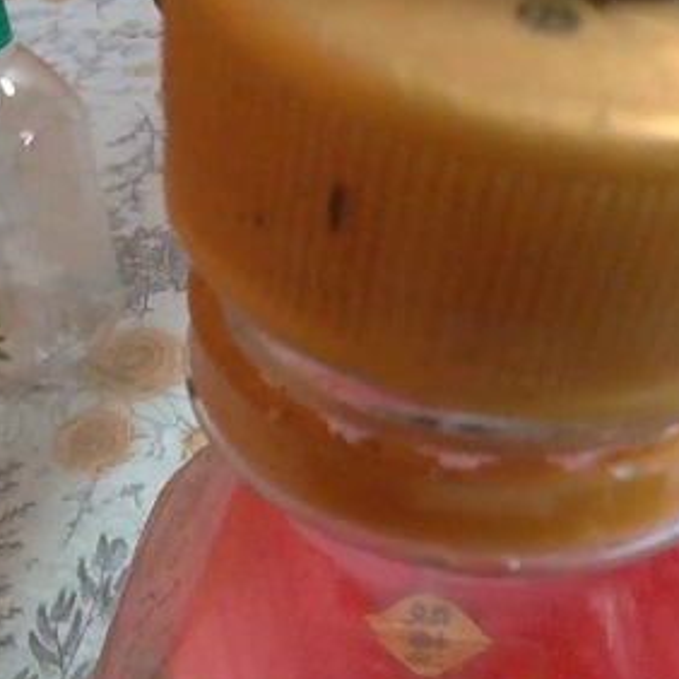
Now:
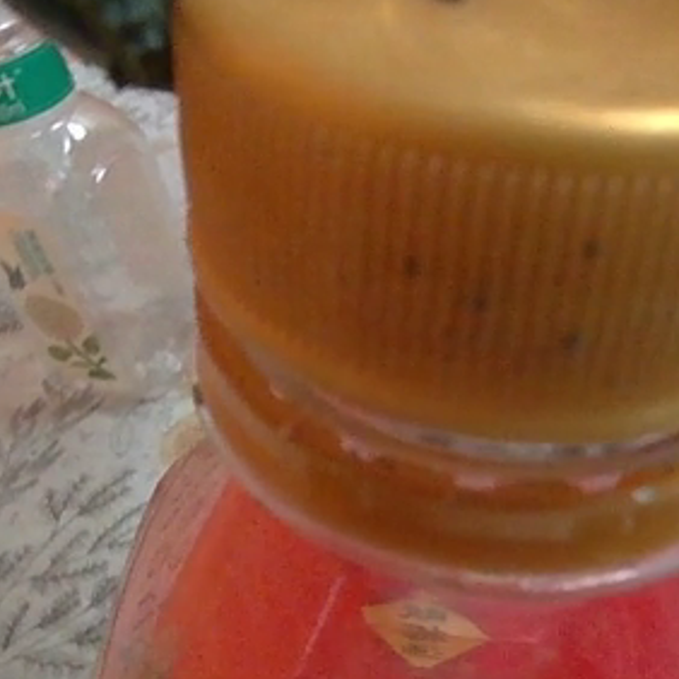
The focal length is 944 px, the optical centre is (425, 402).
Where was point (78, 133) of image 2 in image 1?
[9, 90]
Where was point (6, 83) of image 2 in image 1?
out of view
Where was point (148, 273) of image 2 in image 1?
[63, 251]
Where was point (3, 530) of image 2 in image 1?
out of view
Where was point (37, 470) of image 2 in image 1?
out of view
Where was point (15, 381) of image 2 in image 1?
out of view
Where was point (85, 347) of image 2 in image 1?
out of view
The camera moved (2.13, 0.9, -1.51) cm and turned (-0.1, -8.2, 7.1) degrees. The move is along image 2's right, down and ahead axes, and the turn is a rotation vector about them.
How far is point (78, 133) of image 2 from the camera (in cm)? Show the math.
In image 1: (9, 90)
Lens distortion: small
With the camera's turn undone = (9, 90) rotated by (0.1, 8.2, -7.1) degrees = (128, 148)
Disparity in x = 128 - 78 = 50 px
Pixels from centre = 128 - 425 = -297 px
Depth = (focal length * move right - pixels from centre * move ahead) / disparity = (944 * 2.13 - (-297) * (-1.51)) / 50 = (2010.72 - 448.47) / 50 = 1562.25 / 50 = 31.2 cm
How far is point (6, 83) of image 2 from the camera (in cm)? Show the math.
In image 1: out of view, so can't triangulate
Depth ≈ 29.4 cm
